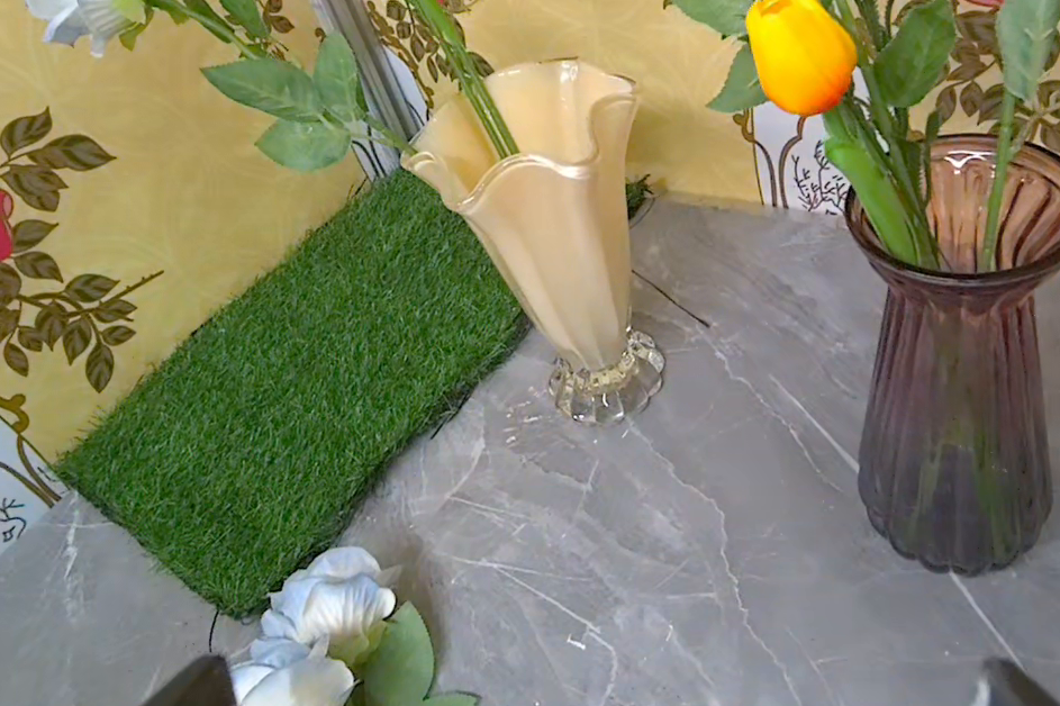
**Question:** Along its longest axis, how long is the small yellow tulip located at [800, 43]?
**Answer:** 4.3 centimetres

**Question:** Is the cream-amber vase located at [537, 201] farther from the camera than the small yellow tulip located at [800, 43], or is it the other way around?
**Answer:** The cream-amber vase

